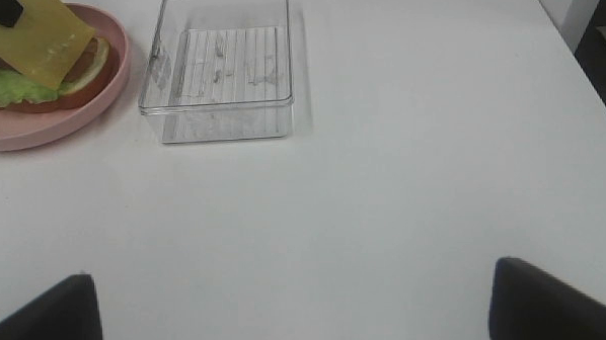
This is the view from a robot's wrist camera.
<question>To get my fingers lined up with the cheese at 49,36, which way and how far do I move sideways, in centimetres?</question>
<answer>left 21.2</answer>
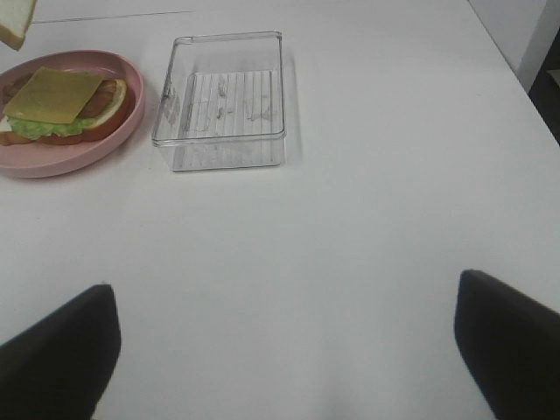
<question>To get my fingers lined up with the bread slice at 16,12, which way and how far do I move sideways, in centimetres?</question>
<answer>left 23.9</answer>
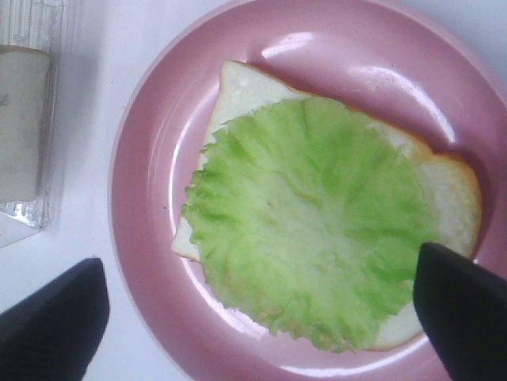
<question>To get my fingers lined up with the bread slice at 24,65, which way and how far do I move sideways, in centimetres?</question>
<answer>left 14.4</answer>
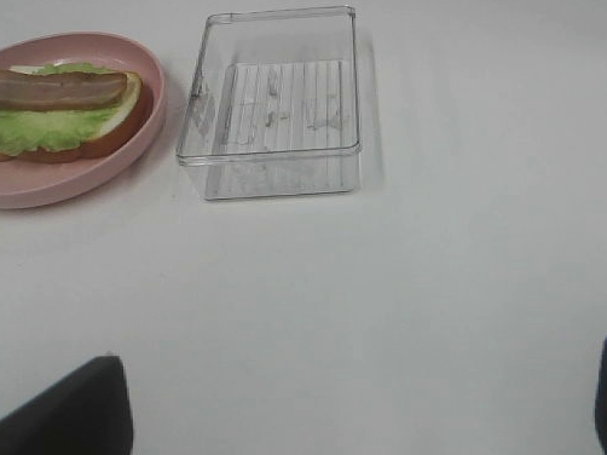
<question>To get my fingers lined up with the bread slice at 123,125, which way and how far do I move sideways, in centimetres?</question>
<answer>left 17.7</answer>
